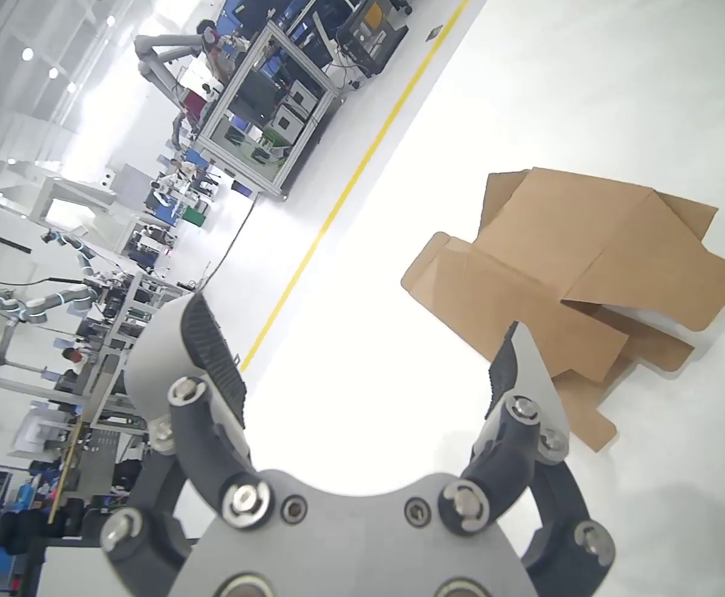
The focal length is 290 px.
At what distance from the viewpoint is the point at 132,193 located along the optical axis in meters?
6.326

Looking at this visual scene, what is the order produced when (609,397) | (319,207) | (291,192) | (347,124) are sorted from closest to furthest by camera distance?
(609,397) → (319,207) → (347,124) → (291,192)

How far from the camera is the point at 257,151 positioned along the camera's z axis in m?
2.748

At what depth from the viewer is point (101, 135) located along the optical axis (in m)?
5.687

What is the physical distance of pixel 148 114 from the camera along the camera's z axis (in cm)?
600.9

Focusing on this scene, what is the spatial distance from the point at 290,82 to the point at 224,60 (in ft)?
2.268

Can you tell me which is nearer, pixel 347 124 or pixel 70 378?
pixel 347 124

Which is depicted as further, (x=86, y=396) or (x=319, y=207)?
(x=86, y=396)

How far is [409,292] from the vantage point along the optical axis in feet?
1.101

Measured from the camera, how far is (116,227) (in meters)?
6.128

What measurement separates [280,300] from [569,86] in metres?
2.044

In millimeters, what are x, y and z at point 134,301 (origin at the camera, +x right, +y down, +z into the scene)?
(-2669, 35, 3238)

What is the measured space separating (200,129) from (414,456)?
10.038ft

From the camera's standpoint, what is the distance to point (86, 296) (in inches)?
108.78

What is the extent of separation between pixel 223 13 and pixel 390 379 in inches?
334.90

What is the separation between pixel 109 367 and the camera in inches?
123.18

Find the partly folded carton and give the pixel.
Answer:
[585, 270]

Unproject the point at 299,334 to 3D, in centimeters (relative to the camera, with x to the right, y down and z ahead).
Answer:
(-10.5, 6.0, 48.5)
